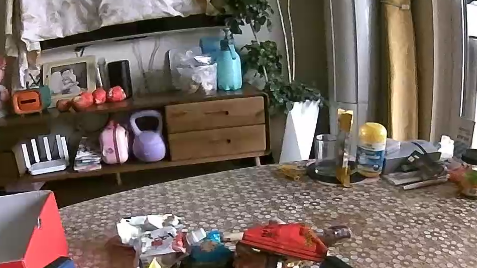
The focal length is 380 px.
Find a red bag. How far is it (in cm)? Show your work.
Position in the image: (290, 240)
Opposite edges: (247, 229), (326, 247)
Size in pixels = sqrt((326 - 247)^2 + (247 - 229)^2) = 81 px
True size ≈ 10.3 cm
Distance = focal length * true size / size in pixels = 380 * 10.3 / 81 = 48.3 cm
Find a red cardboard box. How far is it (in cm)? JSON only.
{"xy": [0, 238], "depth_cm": 57.4}
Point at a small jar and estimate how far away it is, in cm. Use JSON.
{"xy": [474, 158], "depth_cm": 59.3}
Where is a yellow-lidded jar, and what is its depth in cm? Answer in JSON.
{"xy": [371, 149], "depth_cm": 72.5}
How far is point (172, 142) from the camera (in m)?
1.919
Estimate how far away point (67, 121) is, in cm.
205.9
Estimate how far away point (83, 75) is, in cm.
209.3
